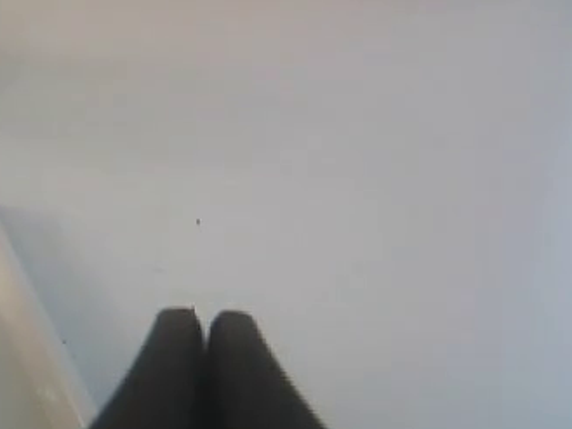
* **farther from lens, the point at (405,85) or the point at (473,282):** The point at (405,85).
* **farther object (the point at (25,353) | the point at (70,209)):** The point at (70,209).
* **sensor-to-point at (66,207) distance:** 15.6 in.
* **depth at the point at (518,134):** 19.3 in.
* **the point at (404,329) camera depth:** 14.1 in.
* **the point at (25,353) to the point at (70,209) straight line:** 3.6 in.
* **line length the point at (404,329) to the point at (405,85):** 8.2 in.
